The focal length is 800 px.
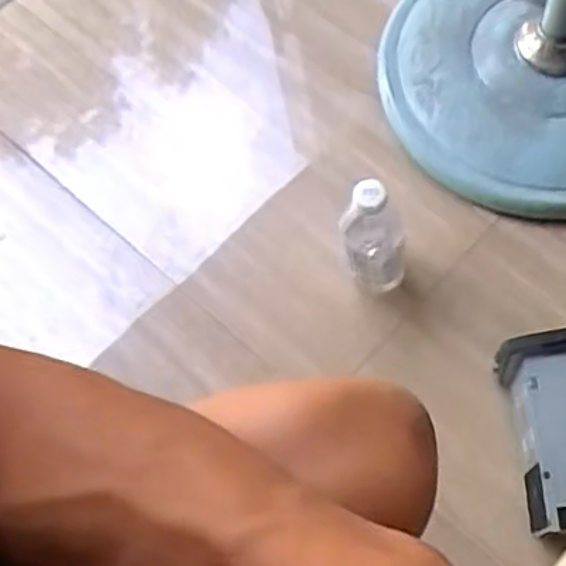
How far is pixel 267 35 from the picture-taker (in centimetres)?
99.3

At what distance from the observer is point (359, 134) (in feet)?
3.01

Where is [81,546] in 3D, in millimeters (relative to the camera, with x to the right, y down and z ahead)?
(-72, 96, 303)

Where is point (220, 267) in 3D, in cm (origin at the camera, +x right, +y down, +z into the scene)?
(-6.3, -1.6, 86.6)

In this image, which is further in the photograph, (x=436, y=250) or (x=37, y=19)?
(x=37, y=19)

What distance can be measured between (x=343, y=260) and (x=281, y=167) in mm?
142

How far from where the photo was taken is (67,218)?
91.8 cm

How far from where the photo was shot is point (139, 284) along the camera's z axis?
34.81 inches

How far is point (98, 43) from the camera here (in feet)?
3.31

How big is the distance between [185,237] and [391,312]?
23.8cm

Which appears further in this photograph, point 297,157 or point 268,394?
point 297,157

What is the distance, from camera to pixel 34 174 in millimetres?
943

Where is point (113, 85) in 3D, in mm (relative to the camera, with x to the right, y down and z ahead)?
(-190, -227, 969)

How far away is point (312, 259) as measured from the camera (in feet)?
2.81

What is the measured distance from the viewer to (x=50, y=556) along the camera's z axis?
1.040 ft

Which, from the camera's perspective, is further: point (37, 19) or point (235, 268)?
point (37, 19)

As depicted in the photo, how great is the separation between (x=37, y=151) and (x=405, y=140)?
0.42m

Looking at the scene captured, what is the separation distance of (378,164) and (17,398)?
62.3 centimetres

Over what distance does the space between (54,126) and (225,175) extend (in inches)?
8.27

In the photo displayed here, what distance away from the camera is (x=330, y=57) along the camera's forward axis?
0.99m

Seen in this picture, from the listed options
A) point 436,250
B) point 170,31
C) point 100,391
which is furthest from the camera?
point 170,31

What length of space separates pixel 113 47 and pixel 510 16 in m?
0.47

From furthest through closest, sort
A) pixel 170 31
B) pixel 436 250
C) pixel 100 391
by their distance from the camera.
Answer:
pixel 170 31 > pixel 436 250 > pixel 100 391
